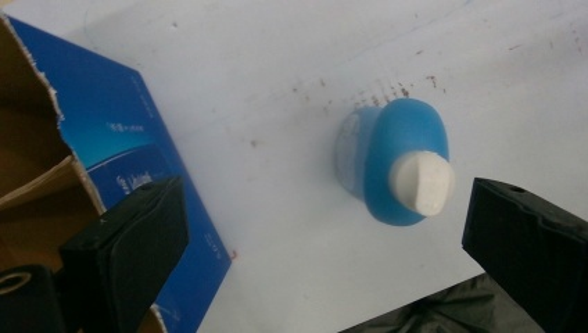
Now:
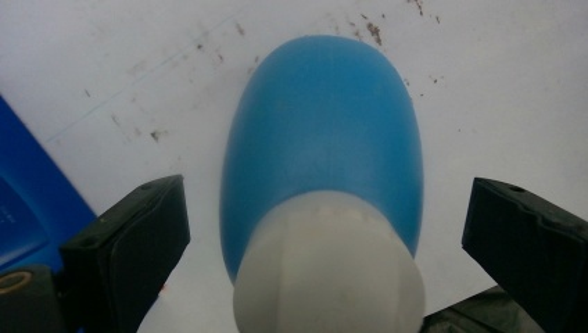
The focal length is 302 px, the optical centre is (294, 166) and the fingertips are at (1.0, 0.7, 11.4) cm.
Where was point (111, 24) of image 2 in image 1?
[241, 70]
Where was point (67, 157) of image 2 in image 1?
[188, 151]
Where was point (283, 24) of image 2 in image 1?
[350, 83]
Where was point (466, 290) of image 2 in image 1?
[456, 277]
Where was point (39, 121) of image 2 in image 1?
[176, 125]
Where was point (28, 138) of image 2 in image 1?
[167, 135]
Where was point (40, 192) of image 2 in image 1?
[176, 171]
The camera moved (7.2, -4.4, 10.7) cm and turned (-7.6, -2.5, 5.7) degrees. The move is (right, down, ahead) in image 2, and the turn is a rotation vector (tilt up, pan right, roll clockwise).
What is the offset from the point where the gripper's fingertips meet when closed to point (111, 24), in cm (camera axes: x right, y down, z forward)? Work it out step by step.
Match in image 1: (241, 70)
Lens distortion: small
Corrected for the turn = (241, 70) rotated by (7.6, 2.5, -5.7) degrees = (240, 30)
Parallax in x = 240 - 111 = 129 px
Pixels from centre = 240 - 294 = -54 px
Depth = (focal length * move right - pixels from centre * move ahead) / parallax = (302 * 7.2 - (-54) * 10.7) / 129 = (2174.4 - (-577.8)) / 129 = 2752.2 / 129 = 21.3 cm
Right of the camera: about -13.0 cm
Down from the camera: about -10.2 cm
Offset = (right, down, depth) - fingertips = (-13.0, -10.2, 21.3) - (1.0, 0.7, 11.4) = (-14.0, -10.9, 9.9) cm
Would closing now pinch that exact spot? no
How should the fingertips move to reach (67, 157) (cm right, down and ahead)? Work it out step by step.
Match in image 1: (188, 151)
Lens distortion: small
Corrected for the turn = (188, 151) rotated by (7.6, 2.5, -5.7) degrees = (198, 121)
Parallax in x = 198 - 67 = 131 px
Pixels from centre = 198 - 294 = -96 px
Depth = (focal length * move right - pixels from centre * move ahead) / parallax = (302 * 7.2 - (-96) * 10.7) / 131 = (2174.4 - (-1027.2)) / 131 = 3201.6 / 131 = 24.4 cm
Right of the camera: about -18.6 cm
Down from the camera: about -0.8 cm
Offset = (right, down, depth) - fingertips = (-18.6, -0.8, 24.4) - (1.0, 0.7, 11.4) = (-19.6, -1.5, 13.0) cm
Would closing now pinch that exact spot? no
